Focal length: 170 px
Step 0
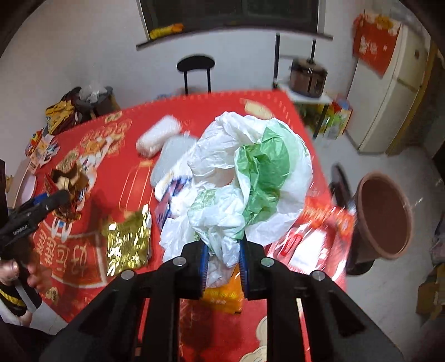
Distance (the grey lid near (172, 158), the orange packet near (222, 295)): 29.2cm
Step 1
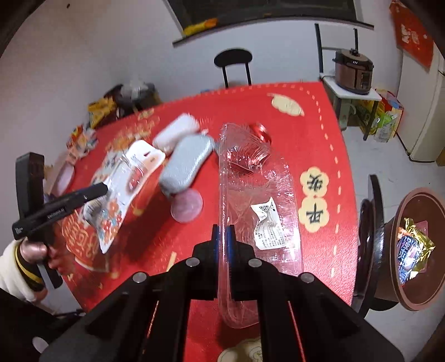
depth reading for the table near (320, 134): 30.1cm
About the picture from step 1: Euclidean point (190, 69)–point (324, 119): 122.3cm
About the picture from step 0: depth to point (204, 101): 53.1cm
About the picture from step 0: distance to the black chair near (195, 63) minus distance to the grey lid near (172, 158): 47.7cm
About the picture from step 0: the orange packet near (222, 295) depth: 23.1cm
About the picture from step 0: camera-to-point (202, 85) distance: 124.1cm
